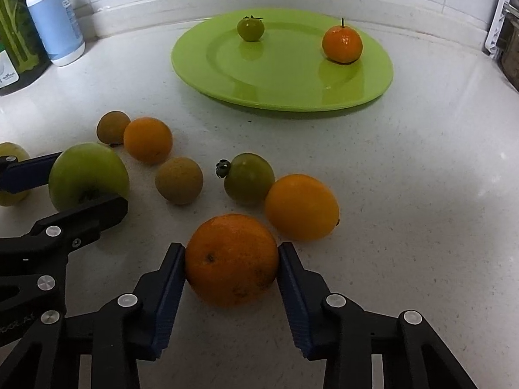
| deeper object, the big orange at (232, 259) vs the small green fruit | small green fruit |
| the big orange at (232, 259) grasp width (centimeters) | 3.9 |
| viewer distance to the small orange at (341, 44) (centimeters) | 22.0 |
